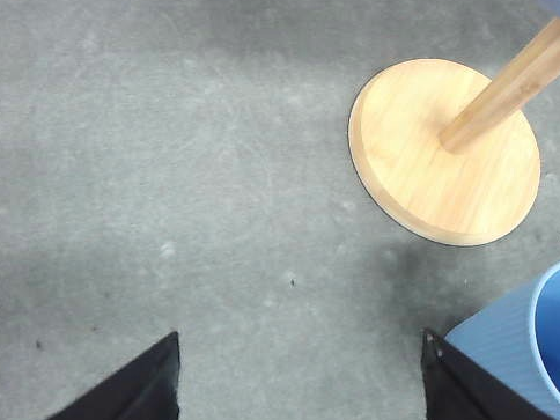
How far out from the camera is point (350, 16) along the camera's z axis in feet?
1.408

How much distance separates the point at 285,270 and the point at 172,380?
22.4cm

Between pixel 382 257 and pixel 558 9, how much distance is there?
0.609 feet

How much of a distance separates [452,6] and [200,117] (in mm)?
253

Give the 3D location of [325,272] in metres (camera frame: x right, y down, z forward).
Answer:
(0.030, 0.041, 0.341)

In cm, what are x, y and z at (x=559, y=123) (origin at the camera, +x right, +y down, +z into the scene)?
(23.4, -7.3, 43.5)

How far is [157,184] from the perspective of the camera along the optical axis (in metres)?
0.340

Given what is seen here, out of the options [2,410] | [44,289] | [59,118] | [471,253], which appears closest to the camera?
[2,410]

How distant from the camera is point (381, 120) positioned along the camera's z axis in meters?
0.380

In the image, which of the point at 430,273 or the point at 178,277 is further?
the point at 430,273

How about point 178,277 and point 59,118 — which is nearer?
point 178,277

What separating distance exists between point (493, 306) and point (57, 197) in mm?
263

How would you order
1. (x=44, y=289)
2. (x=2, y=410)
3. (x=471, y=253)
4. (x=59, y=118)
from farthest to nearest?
(x=471, y=253) > (x=59, y=118) > (x=44, y=289) > (x=2, y=410)

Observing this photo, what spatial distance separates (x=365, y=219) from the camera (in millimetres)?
362

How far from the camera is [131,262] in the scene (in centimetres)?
31.8

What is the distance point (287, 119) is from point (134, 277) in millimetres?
153

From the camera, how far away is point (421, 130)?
38.3cm

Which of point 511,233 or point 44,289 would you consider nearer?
point 44,289

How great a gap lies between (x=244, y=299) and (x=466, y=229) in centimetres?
16.3

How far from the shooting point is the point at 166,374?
107 mm

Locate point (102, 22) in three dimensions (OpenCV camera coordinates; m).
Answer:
(-0.123, -0.130, 0.377)

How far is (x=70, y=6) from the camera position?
376 millimetres

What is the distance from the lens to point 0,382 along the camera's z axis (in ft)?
0.920
